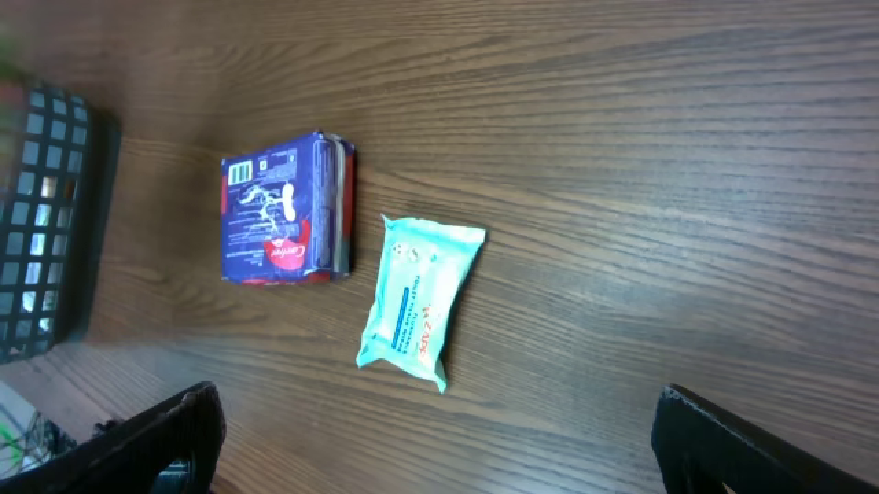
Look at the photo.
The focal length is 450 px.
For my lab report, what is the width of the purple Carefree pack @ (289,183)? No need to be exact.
5 inches
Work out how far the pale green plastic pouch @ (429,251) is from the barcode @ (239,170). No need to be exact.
8 inches
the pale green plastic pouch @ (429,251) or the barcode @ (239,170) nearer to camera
the pale green plastic pouch
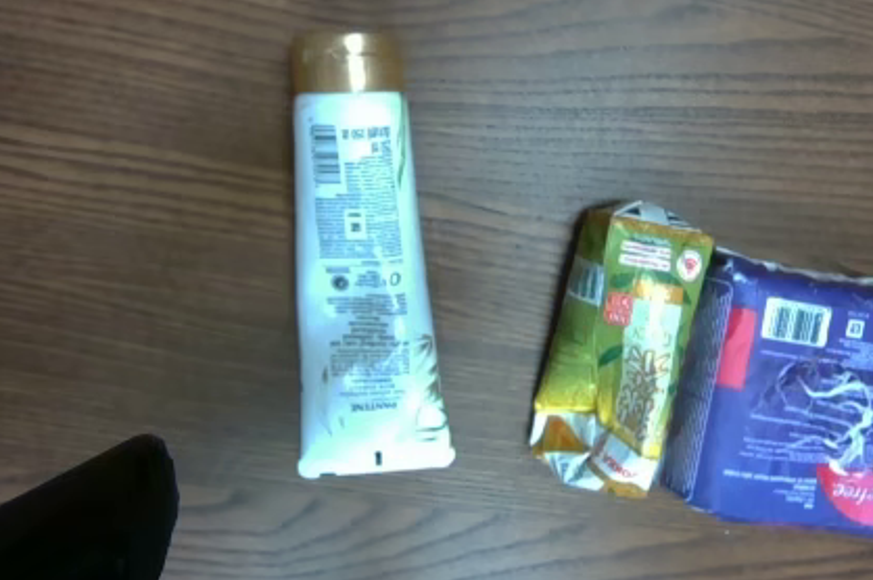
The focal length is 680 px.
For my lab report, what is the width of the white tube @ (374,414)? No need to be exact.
2 inches
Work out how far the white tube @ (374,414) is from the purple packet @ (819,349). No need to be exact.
8 inches
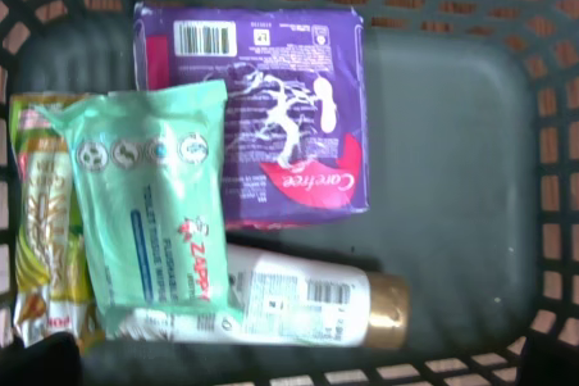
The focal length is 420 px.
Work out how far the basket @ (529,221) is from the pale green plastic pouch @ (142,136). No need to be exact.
11 inches
